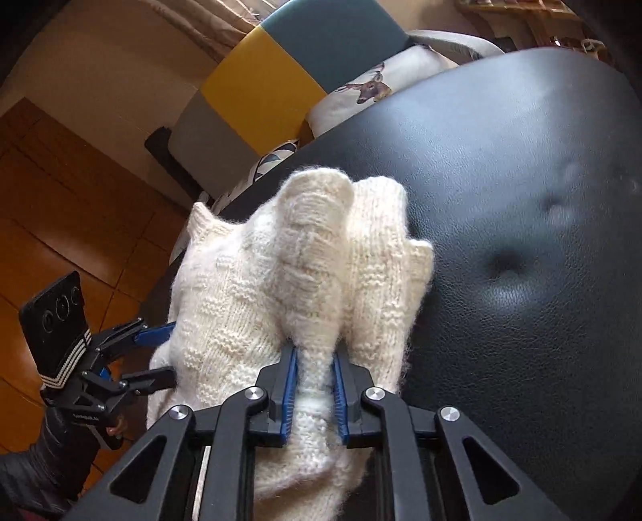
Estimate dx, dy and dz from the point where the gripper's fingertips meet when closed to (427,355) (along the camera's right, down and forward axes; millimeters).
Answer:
(75, 14, 20)

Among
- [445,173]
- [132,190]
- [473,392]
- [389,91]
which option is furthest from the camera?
[132,190]

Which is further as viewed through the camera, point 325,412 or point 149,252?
point 149,252

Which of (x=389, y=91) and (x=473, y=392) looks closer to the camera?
(x=473, y=392)

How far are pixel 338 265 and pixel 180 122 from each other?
1.25 m

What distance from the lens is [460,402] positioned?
11.9 centimetres

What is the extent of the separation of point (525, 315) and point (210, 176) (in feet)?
4.03

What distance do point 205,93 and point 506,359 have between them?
1.18m

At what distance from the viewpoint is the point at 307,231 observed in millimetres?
110

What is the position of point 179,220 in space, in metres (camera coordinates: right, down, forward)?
(-1.019, -0.444, 1.621)

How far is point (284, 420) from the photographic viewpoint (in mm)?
71

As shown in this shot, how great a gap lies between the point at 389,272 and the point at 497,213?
128mm

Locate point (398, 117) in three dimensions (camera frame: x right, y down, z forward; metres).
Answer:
(0.129, -0.254, 0.310)

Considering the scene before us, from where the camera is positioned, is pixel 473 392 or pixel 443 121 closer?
pixel 473 392

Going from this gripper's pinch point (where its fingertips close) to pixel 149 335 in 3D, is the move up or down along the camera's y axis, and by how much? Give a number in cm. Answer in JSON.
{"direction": "down", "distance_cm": 2.9}

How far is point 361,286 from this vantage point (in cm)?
11.7

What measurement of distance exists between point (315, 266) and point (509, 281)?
0.438 feet

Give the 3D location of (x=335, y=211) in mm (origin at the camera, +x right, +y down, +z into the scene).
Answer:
(9, -32, 112)

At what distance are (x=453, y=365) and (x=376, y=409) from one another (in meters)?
0.09

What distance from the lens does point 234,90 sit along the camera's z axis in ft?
2.35

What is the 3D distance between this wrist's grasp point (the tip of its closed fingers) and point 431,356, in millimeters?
80

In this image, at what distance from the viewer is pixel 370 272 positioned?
0.387 feet

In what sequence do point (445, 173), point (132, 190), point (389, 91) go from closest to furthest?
1. point (445, 173)
2. point (389, 91)
3. point (132, 190)

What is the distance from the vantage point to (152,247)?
1371 mm

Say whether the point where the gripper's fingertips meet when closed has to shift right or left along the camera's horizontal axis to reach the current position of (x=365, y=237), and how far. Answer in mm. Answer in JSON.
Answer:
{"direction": "right", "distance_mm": 24}

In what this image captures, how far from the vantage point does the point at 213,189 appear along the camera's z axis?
3.572ft

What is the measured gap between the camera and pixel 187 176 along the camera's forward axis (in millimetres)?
1108
